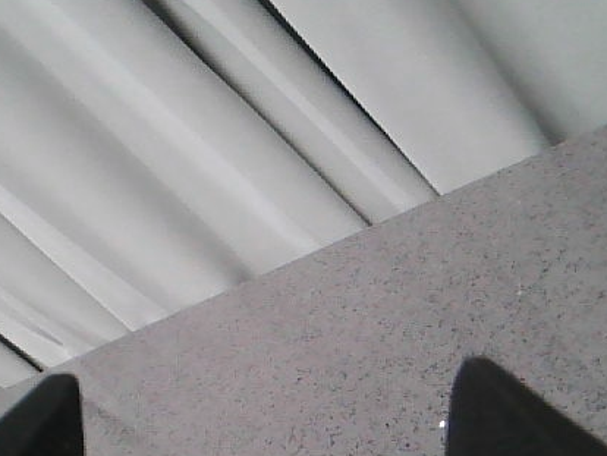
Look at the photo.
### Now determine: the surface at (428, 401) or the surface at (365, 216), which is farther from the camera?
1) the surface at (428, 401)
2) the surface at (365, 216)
2) the surface at (365, 216)

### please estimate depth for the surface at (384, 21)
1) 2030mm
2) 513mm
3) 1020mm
2) 513mm

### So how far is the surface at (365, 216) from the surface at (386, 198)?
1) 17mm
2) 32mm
2) 32mm

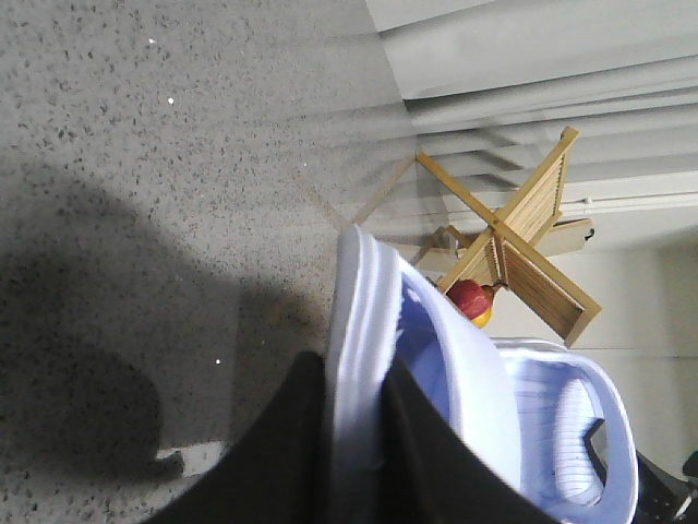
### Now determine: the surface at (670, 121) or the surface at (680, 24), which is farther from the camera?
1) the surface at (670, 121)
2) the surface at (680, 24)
1) the surface at (670, 121)

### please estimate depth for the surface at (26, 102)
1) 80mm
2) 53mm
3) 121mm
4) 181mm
4) 181mm

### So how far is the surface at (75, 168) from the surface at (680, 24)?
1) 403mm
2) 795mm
2) 795mm

